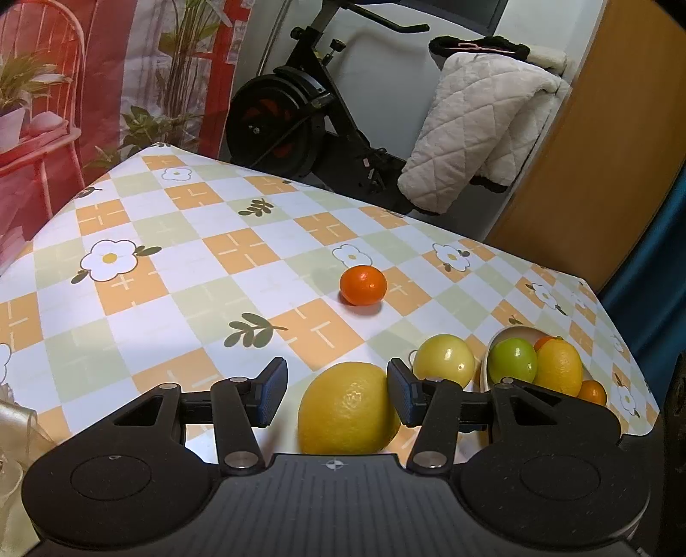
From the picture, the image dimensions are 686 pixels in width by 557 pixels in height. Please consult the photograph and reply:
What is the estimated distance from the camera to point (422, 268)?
35.6 cm

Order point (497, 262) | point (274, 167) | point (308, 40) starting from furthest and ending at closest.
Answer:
1. point (274, 167)
2. point (308, 40)
3. point (497, 262)

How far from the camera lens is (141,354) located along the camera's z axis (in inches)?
7.07

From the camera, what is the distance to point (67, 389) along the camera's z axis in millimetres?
140

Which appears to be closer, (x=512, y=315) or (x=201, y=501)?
(x=201, y=501)

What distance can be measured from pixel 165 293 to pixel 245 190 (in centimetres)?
19.1

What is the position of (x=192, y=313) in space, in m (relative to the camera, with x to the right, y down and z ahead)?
(-0.104, 0.017, 0.217)

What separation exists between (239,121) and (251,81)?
177 millimetres

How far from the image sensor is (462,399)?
0.315 feet

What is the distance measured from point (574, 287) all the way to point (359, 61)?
1.16 meters

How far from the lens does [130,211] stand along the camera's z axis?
0.894 ft

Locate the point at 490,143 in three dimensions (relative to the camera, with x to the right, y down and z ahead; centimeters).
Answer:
(37.6, -35.4, 65.1)

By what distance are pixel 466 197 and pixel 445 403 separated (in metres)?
1.16

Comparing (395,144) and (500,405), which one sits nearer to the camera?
(500,405)

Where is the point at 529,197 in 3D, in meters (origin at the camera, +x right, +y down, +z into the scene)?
(0.411, -0.196, 0.568)

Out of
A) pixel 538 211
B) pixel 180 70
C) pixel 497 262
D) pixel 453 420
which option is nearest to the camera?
pixel 453 420

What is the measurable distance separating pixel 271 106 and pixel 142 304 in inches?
42.39

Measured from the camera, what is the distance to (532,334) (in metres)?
0.29

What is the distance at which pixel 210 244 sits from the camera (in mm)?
276

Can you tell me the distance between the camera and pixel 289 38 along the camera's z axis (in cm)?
108.5

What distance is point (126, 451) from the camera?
0.179 ft

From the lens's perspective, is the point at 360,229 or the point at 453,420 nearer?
the point at 453,420

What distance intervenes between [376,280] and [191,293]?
0.490 ft
